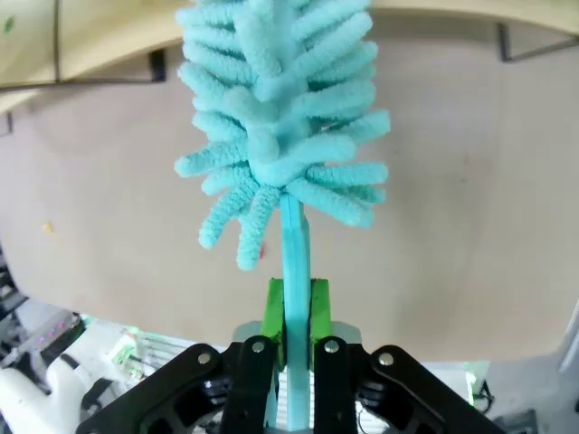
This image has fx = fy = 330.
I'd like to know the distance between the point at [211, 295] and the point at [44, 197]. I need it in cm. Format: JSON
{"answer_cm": 37.8}

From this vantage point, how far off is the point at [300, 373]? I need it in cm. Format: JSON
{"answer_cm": 12.2}

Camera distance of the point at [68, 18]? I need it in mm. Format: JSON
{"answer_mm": 193}

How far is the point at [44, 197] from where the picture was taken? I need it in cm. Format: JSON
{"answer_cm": 49.2}

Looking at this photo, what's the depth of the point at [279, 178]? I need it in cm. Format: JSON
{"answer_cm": 11.9}

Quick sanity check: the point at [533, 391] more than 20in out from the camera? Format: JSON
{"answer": true}

